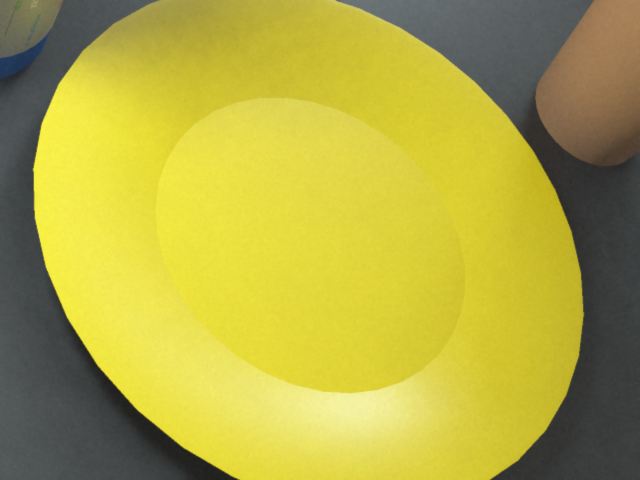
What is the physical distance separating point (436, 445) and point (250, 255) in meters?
0.103

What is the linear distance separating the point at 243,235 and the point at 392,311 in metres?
0.067

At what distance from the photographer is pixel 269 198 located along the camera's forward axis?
576 mm

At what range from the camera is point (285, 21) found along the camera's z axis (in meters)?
0.614

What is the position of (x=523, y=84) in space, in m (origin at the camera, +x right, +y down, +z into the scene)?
(0.096, -0.073, 0.674)

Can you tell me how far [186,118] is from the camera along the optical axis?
577 mm

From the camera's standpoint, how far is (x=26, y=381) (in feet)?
1.637

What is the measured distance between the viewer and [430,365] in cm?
56.7

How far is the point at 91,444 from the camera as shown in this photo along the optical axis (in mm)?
497

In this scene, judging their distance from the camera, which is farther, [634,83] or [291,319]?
[634,83]

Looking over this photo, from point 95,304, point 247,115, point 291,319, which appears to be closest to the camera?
point 95,304

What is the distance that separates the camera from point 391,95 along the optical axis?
0.622 metres

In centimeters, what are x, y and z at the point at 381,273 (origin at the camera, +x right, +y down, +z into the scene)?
(2.5, 1.4, 58.0)

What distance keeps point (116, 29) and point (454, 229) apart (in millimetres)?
164

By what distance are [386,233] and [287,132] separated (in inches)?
2.32

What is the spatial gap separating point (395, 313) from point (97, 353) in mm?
131

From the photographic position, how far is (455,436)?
546mm

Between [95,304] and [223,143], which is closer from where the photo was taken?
[95,304]

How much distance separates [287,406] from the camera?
0.527m

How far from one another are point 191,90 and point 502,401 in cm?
17.7

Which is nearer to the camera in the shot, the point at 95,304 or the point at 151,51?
the point at 95,304

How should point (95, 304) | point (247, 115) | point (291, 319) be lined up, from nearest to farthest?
point (95, 304) < point (291, 319) < point (247, 115)

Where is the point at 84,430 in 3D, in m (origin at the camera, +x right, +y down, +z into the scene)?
(-0.082, 0.066, 0.499)
